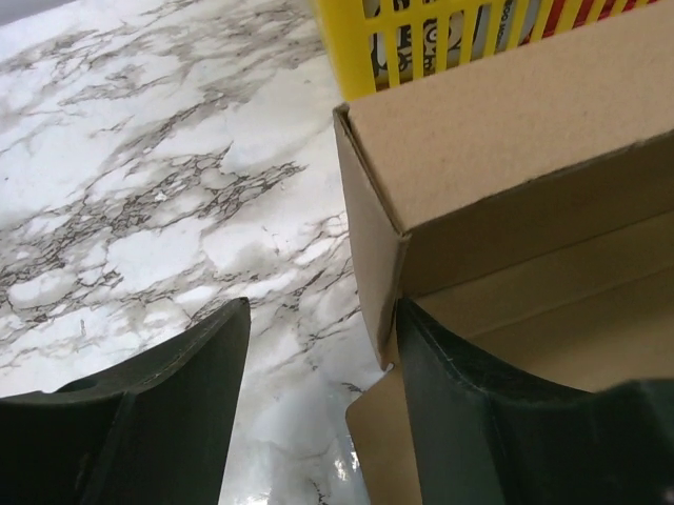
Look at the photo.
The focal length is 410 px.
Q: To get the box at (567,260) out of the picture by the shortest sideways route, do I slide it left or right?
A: right
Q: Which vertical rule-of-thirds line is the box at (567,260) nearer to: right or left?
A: right
